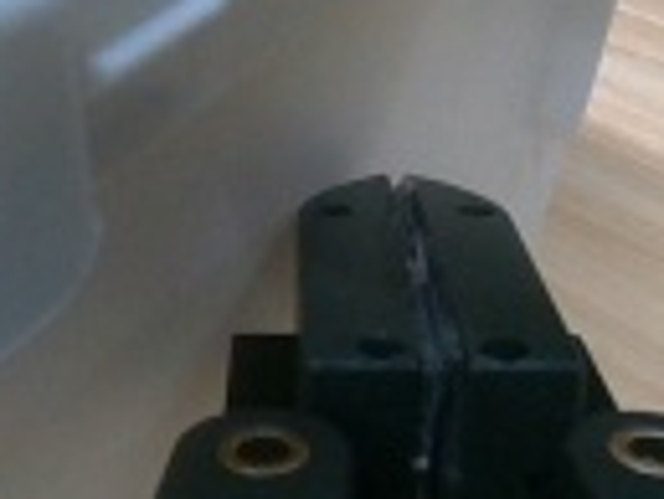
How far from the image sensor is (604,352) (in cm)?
21.1

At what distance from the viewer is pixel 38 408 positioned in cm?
8.4

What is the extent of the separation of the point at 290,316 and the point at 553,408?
42 mm

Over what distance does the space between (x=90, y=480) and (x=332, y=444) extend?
0.103 feet

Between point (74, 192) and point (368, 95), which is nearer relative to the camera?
point (74, 192)

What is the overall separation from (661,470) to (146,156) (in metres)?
0.04

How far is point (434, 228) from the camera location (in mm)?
98

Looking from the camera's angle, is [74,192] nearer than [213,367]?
Yes

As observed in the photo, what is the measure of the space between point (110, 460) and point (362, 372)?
0.03m

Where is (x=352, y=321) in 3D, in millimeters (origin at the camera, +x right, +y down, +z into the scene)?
(1, 5, 85)

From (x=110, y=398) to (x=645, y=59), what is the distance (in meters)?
0.22

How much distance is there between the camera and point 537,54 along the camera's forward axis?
0.17 m

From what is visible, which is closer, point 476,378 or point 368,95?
point 476,378

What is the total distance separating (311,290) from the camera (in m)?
0.09

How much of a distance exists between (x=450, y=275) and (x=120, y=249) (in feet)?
0.09

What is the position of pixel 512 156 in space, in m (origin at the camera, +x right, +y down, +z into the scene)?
(0.029, -0.015, 0.184)

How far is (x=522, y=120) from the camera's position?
0.593 ft

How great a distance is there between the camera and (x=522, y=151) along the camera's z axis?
0.19 metres

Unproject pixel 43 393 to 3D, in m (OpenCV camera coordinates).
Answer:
(-0.022, 0.011, 0.083)

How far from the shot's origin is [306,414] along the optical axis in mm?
75

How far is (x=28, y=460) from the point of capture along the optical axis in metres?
0.09
